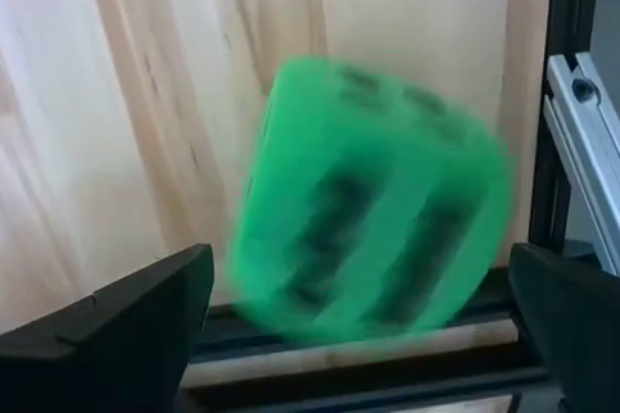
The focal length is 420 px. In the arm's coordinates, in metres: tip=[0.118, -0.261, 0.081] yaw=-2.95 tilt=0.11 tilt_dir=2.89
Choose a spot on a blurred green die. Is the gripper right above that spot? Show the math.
Blurred green die: pixel (370, 202)
Spot straight below the gripper: (357, 233)
Gap right in the image ~ 0.004 m
Gap up in the image ~ 0.010 m
Image right, in the arm's axes = (cos(yaw), sin(yaw)) = (cos(-2.95), sin(-2.95)) = (-0.982, -0.190)
Image up, in the arm's axes = (-sin(yaw), cos(yaw)) = (0.190, -0.982)
Move = gap right * image right + gap up * image up = 0.004 * (-0.982, -0.190) + 0.010 * (0.190, -0.982) = (-0.002, -0.011) m
Goal = tip + move = (0.118, -0.261) + (-0.002, -0.011) = (0.116, -0.272) m
Length of the move = sqrt((-0.002)**2 + (-0.011)**2) = 0.011 m
Lined up (within 0.02 m)? 0.011 < 0.02, so yes
